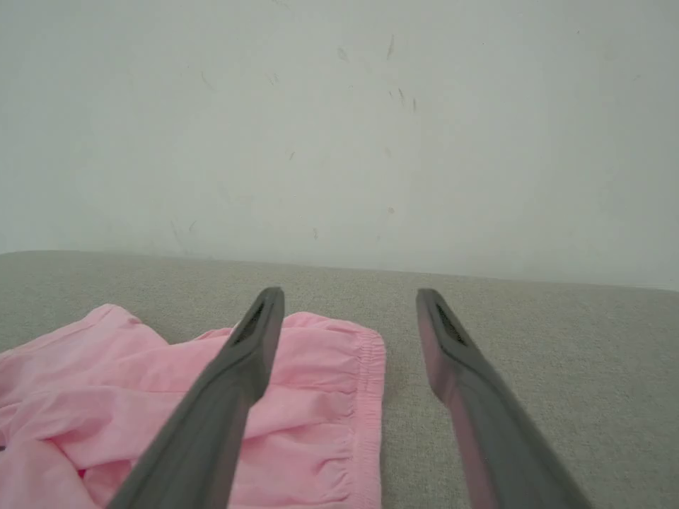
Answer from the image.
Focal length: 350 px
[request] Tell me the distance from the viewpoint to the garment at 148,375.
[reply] Approximately 0.231 m.
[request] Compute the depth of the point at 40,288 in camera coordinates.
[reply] Approximately 0.414 m.
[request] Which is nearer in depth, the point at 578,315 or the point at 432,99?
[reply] The point at 578,315.
